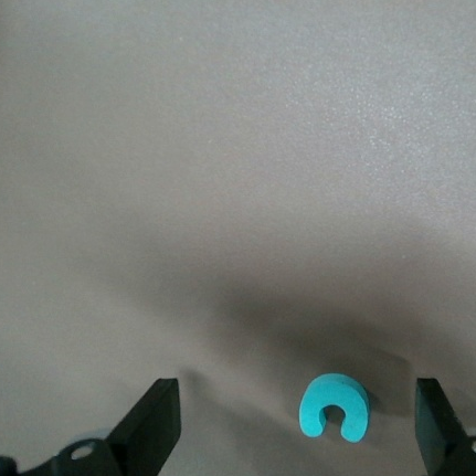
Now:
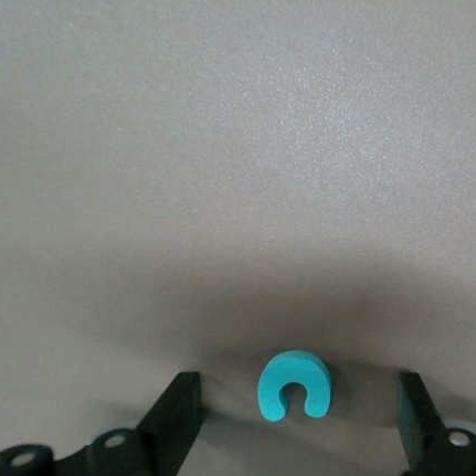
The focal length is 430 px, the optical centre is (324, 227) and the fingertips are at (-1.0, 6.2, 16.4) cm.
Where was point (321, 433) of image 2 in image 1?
[353, 458]
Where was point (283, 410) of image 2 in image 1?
[321, 428]
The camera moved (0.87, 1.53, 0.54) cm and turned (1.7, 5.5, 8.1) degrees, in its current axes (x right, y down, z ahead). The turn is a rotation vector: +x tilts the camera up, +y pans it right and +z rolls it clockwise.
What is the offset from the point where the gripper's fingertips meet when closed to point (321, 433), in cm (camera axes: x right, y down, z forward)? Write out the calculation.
Same point in image 1: (353, 458)
Lens distortion: small
Without the rotation = (353, 458) rotated by (-1.7, -5.5, -8.1) degrees = (345, 470)
Parallax in y = 470 − 433 = 37 px
Pixels from centre = 470 − 227 = 243 px
Depth = (focal length × move down − pixels from centre × move ahead) / parallax = (430 × 1.53 − 243 × 0.54) / 37 = (657.9 − 131.22) / 37 = 526.68 / 37 = 14.2 cm
Right of the camera = (x − centre x) × depth / focal length = (321 − 324) × 14.2 / 430 = -0.1 cm
Down from the camera = (y − centre y) × depth / focal length = (433 − 227) × 14.2 / 430 = 6.8 cm
From the fingertips = (right, down, depth) − fingertips = (-0.1, 6.8, 14.2) − (-1.0, 6.2, 16.4) = (0.9, 0.6, -2.2) cm
Would closing now pinch that exact spot? yes
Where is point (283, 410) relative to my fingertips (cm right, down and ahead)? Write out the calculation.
Same point in image 1: (321, 428)
Lens distortion: small
Without the rotation = (321, 428) rotated by (-1.7, -5.5, -8.1) degrees = (309, 446)
Parallax in y = 446 − 410 = 36 px
Pixels from centre = 446 − 227 = 219 px
Depth = (focal length × move down − pixels from centre × move ahead) / parallax = (430 × 1.53 − 219 × 0.54) / 36 = (657.9 − 118.26) / 36 = 539.64 / 36 = 15.0 cm
Right of the camera = (x − centre x) × depth / focal length = (283 − 324) × 15.0 / 430 = -1.4 cm
Down from the camera = (y − centre y) × depth / focal length = (410 − 227) × 15.0 / 430 = 6.4 cm
From the fingertips = (right, down, depth) − fingertips = (-1.4, 6.4, 15.0) − (-1.0, 6.2, 16.4) = (-0.4, 0.2, -1.4) cm
Would closing now pinch that exact spot? yes
